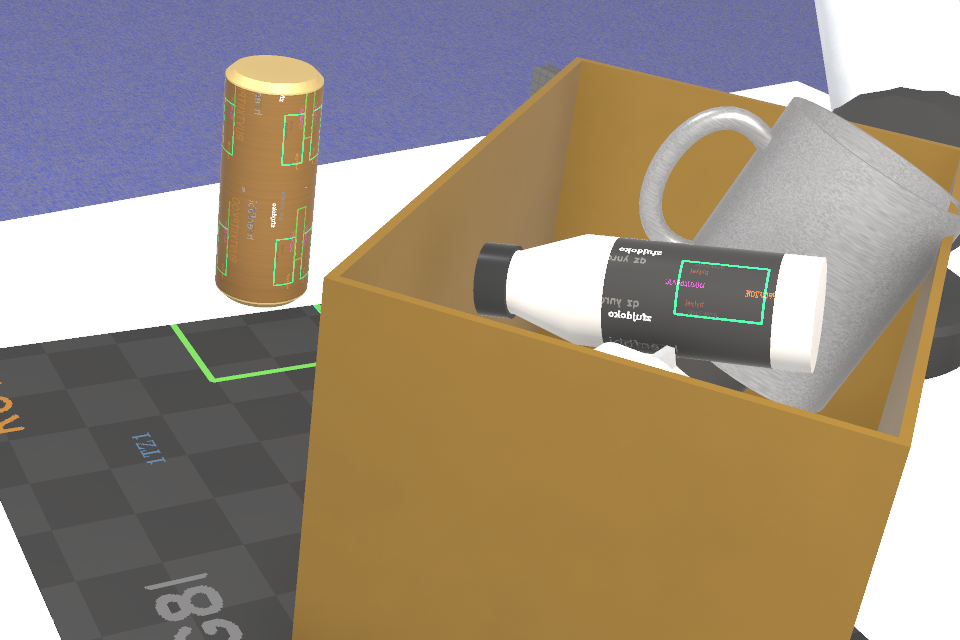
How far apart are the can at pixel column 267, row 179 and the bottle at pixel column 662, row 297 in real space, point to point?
31 cm

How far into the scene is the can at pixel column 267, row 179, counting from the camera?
80 cm

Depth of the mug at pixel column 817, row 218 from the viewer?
60 cm

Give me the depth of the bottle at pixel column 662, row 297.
56 cm

